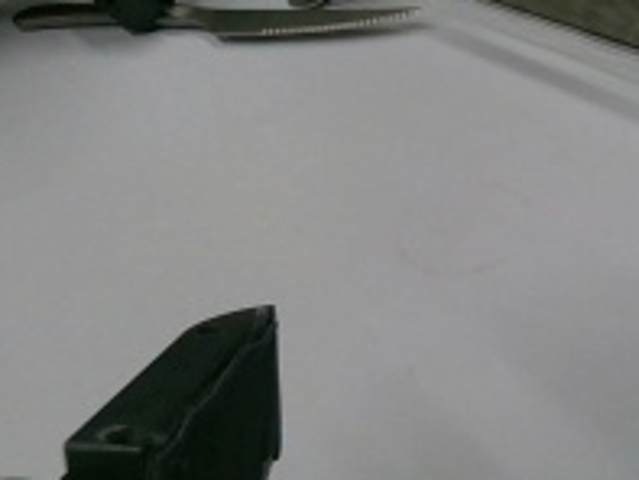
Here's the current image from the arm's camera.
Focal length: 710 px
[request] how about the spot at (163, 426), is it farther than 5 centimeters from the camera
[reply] yep
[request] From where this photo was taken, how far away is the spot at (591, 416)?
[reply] approximately 14.0 centimeters
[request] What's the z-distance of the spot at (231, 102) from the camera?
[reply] approximately 29.3 centimeters
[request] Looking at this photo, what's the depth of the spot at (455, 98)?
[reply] approximately 24.7 centimeters
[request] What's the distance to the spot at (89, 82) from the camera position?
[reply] approximately 34.4 centimeters
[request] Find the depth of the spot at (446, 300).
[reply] approximately 17.9 centimeters
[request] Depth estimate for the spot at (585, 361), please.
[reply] approximately 15.1 centimeters
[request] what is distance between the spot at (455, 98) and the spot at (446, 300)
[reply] approximately 9.5 centimeters
